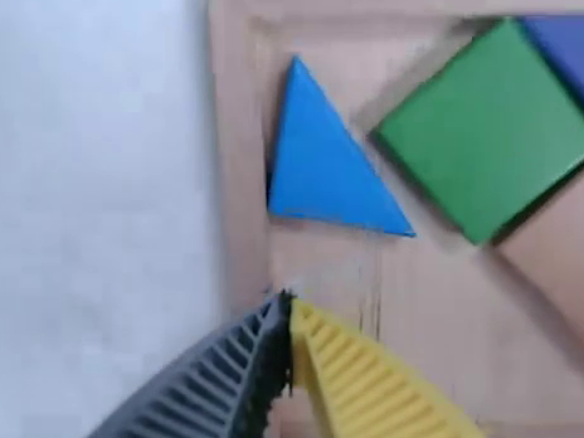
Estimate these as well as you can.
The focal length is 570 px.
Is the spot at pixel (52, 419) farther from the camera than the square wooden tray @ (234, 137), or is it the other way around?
spot at pixel (52, 419)

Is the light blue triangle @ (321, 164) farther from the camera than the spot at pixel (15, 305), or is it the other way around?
spot at pixel (15, 305)

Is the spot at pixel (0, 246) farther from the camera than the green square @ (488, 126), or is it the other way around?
spot at pixel (0, 246)

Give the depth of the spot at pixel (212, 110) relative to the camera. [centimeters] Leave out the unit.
13.2

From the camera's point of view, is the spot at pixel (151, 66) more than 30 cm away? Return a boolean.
false

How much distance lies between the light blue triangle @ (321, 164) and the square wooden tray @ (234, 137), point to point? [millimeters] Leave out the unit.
21

